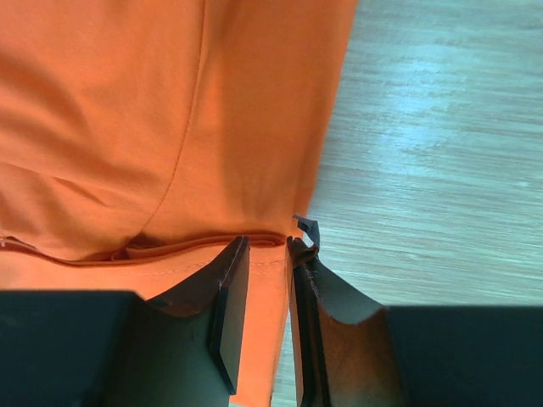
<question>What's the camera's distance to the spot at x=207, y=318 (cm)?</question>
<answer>The camera is 6.1 cm from the spot at x=207, y=318.</answer>
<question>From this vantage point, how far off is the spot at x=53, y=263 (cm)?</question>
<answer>It's roughly 17.1 cm from the lens.</answer>
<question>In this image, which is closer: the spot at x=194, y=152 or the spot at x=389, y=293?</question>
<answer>Should be the spot at x=194, y=152.</answer>
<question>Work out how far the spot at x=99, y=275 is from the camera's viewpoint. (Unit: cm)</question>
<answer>17.4 cm, roughly.</answer>
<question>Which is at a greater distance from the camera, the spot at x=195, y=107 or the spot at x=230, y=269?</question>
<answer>The spot at x=195, y=107 is further.</answer>
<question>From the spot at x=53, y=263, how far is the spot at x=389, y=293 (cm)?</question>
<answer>~18.3 cm</answer>
